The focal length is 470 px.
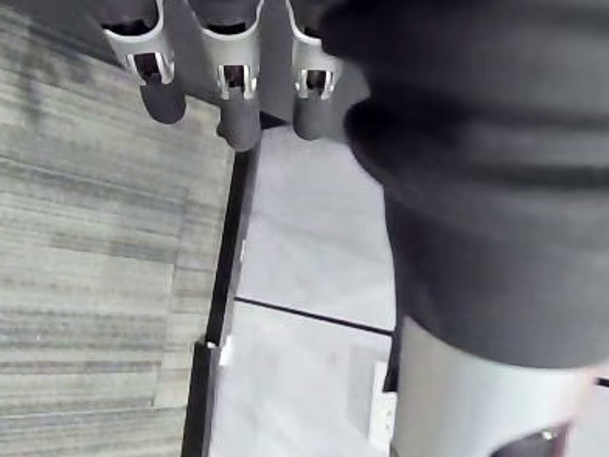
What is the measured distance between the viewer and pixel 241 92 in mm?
154

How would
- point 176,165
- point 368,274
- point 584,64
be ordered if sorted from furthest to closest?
1. point 176,165
2. point 368,274
3. point 584,64

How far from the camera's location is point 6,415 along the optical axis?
580 mm

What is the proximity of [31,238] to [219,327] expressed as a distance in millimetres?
311

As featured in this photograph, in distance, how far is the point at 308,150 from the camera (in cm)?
68.7

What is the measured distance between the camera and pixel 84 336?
63.9cm

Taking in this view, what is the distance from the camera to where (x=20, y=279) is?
0.583m

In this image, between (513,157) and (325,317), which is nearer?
(513,157)

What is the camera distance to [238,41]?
0.127 m

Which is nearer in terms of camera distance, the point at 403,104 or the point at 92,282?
the point at 403,104

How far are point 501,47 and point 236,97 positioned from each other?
116 mm

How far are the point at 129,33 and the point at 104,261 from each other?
23.21 inches

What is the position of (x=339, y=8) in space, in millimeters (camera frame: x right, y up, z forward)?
(5, 30, 62)

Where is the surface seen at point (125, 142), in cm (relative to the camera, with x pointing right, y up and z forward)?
(-26.1, 12.4, 66.2)

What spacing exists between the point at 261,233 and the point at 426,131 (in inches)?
26.79

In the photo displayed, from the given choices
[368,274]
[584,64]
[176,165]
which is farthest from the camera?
[176,165]

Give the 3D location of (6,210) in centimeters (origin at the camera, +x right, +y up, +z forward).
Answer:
(-37.2, 2.2, 56.8)

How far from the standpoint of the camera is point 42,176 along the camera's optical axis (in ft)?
1.947

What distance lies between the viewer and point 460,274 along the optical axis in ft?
0.233

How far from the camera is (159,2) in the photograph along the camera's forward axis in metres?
0.109

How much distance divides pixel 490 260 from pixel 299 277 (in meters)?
0.598

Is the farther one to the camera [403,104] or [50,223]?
[50,223]

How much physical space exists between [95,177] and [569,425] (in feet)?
2.148
